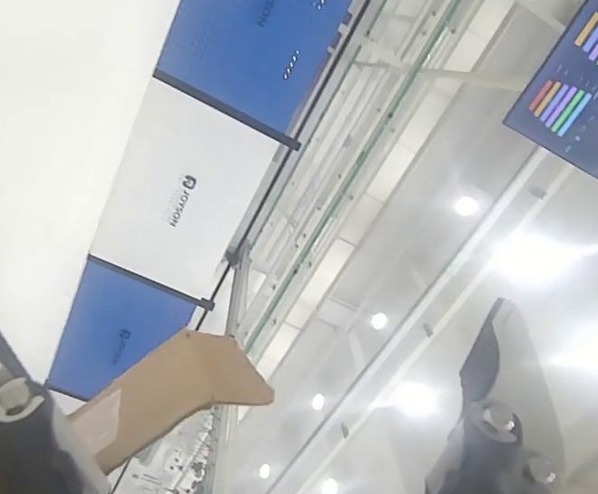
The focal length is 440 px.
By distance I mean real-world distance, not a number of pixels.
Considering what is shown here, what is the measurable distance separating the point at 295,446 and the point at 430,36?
17.790 feet

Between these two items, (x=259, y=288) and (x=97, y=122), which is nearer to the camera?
(x=97, y=122)

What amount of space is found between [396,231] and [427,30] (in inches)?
83.73

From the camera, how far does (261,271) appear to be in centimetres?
615.4

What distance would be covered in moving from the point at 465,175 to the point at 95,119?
15.715 ft

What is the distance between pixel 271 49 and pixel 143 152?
1146 millimetres

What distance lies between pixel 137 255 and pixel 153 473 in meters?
3.96

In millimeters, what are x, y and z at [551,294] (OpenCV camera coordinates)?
(2447, 465, 4326)

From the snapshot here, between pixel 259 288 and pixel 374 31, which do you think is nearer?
pixel 374 31

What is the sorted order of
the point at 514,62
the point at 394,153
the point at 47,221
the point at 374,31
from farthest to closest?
the point at 394,153
the point at 374,31
the point at 514,62
the point at 47,221

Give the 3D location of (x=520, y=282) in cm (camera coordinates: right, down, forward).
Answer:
(223.3, 36.5, 450.8)

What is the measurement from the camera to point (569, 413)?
436.8 cm

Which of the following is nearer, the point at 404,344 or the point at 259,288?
the point at 404,344

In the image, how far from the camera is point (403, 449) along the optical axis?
5.32 m

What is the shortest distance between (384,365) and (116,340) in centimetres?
329.3

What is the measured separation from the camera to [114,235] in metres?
3.34

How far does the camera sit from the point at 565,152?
346.6cm

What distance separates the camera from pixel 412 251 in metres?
5.23

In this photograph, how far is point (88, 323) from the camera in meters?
3.58

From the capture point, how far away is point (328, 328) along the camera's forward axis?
606.2 cm

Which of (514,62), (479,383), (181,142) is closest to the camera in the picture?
(479,383)

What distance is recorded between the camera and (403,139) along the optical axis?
5078 millimetres

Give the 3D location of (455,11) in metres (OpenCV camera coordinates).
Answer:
(1.446, -2.183, 4.255)
